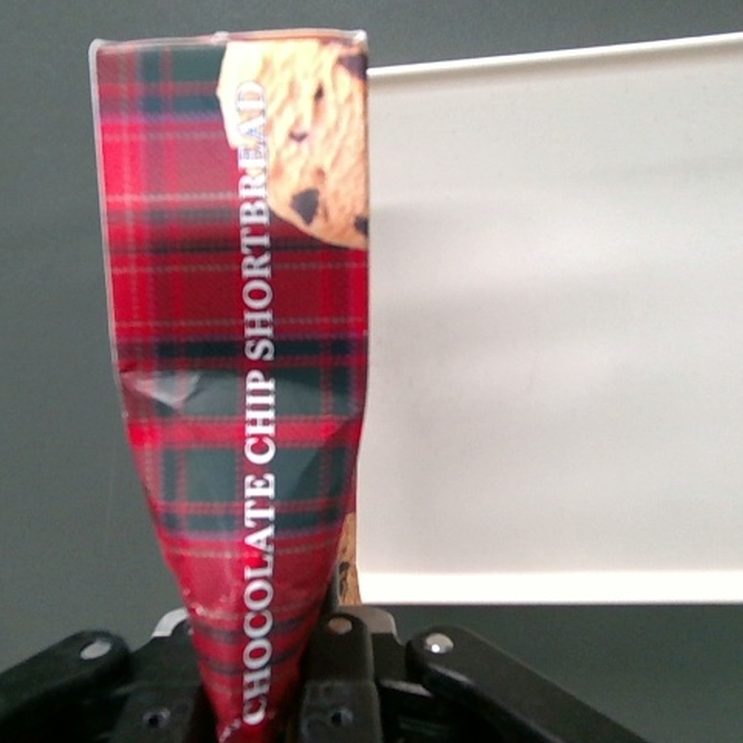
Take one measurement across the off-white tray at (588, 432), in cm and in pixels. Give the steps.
Physical size ≈ 28.9 cm
Edge pixels: (585, 50), (585, 601)
Apparent size = 601 - 50 = 551 px
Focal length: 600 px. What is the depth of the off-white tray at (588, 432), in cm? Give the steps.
Depth = focal length * physical size / apparent size = 600 * 28.9 / 551 = 31.5 cm
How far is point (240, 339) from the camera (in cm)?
8.4
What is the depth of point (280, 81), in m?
0.082
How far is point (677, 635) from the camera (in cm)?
34.9
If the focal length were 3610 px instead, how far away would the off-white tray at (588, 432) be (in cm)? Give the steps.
Depth = focal length * physical size / apparent size = 3610 * 28.9 / 551 = 189.3 cm
